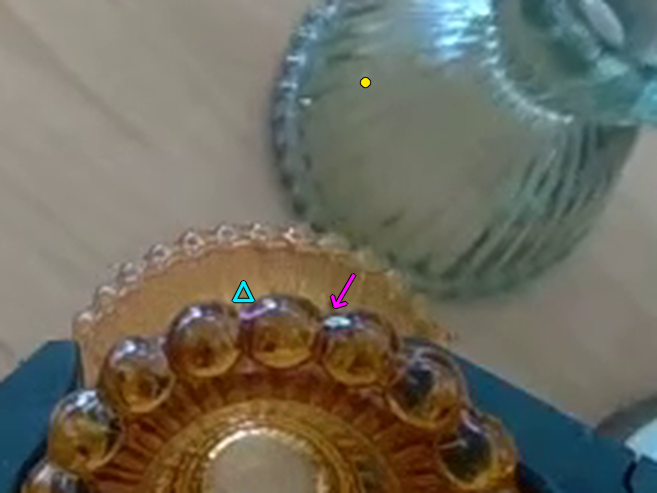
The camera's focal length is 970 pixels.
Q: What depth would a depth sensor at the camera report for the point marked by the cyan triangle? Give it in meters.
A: 0.081 meters from the camera.
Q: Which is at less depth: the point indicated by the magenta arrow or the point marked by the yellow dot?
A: That would be the point indicated by the magenta arrow.
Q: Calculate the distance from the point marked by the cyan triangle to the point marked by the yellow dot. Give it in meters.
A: ~0.100 meters
